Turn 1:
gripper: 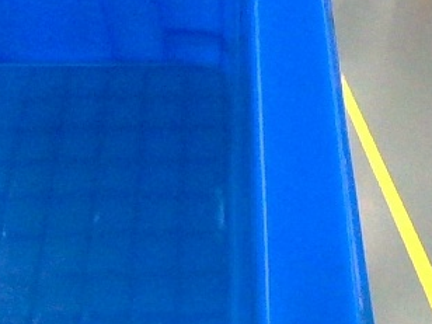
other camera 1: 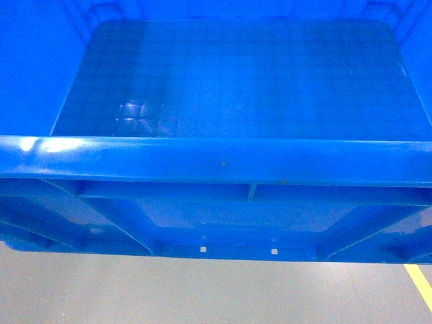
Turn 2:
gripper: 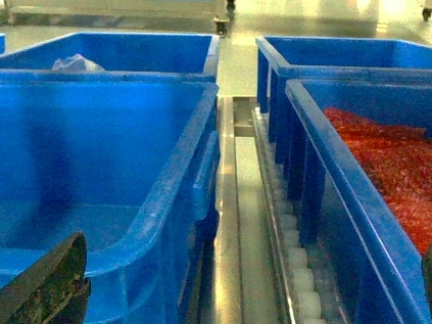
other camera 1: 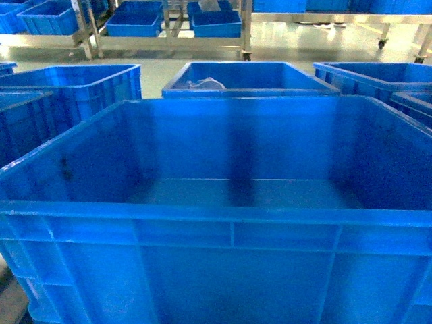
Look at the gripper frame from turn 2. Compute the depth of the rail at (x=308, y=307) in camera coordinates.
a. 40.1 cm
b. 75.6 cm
a. 40.1 cm
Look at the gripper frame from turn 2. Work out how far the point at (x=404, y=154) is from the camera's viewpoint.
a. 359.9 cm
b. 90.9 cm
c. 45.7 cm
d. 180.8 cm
c. 45.7 cm
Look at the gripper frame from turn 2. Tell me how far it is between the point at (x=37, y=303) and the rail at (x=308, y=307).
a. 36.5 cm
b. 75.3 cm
a. 36.5 cm
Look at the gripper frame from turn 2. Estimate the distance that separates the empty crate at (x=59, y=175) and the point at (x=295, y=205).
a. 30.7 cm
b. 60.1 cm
a. 30.7 cm
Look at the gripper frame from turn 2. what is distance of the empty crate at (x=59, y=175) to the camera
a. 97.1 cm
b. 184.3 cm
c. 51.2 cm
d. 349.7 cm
c. 51.2 cm
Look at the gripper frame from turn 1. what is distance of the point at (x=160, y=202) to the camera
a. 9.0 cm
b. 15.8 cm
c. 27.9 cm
c. 27.9 cm
